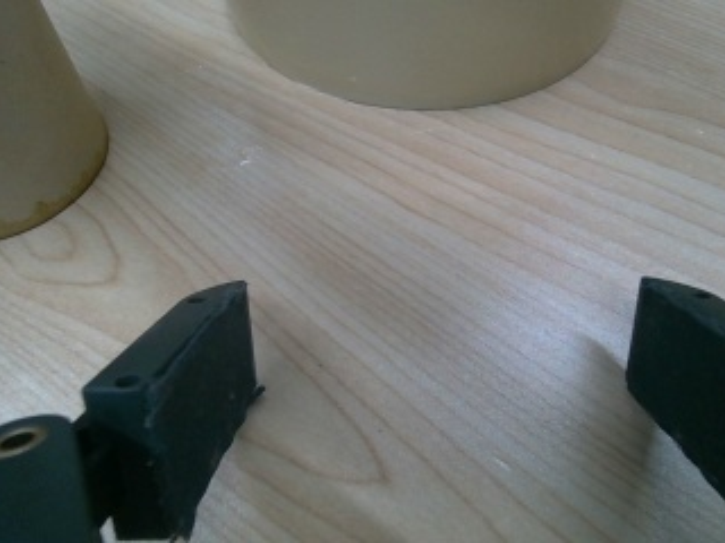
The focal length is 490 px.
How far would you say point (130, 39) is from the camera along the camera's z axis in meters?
0.161

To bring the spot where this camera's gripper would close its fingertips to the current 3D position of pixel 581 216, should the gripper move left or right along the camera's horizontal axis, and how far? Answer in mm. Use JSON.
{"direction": "right", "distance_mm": 37}

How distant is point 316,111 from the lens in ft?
0.462

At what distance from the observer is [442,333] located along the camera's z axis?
0.347ft

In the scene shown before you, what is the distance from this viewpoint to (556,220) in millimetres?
118

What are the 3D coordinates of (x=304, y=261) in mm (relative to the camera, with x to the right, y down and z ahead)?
(-13, -2, 117)

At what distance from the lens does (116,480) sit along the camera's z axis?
60 mm

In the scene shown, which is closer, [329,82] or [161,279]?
[161,279]

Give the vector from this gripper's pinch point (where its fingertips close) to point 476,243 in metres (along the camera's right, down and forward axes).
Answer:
(0.010, -0.013, 0.005)

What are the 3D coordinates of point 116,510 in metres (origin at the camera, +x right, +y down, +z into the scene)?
(-0.029, 0.028, 0.060)

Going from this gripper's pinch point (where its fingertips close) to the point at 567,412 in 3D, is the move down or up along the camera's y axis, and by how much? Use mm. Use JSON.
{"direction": "down", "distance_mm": 22}

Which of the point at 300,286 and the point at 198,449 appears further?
the point at 300,286

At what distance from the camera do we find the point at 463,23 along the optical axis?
0.116 meters

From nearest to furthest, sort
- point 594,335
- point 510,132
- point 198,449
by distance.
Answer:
point 198,449, point 594,335, point 510,132

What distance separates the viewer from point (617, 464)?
90 mm

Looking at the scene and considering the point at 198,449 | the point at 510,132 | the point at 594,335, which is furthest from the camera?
the point at 510,132

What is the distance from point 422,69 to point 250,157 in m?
0.051

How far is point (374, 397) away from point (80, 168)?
94 mm

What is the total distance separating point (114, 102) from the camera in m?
0.147

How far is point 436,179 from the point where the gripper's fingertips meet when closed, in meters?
0.034

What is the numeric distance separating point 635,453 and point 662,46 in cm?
12.7

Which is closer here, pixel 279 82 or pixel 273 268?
pixel 273 268

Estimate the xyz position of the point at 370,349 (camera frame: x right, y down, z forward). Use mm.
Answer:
(2, 17, 105)

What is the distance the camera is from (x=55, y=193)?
0.410 feet

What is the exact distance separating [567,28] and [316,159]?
2.97 inches

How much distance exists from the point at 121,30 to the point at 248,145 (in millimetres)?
70

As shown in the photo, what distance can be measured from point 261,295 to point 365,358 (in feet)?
0.093
